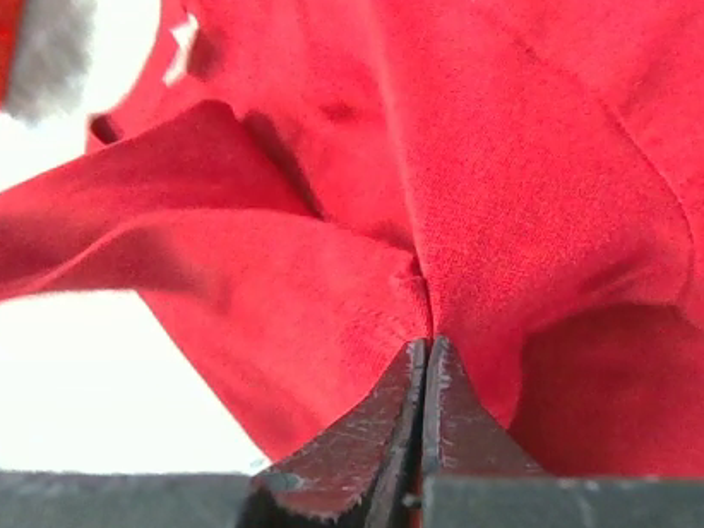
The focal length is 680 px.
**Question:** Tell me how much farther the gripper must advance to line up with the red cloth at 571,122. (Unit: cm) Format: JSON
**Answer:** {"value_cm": 7.9}

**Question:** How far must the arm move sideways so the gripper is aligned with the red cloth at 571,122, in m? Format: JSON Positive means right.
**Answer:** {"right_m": 0.039}

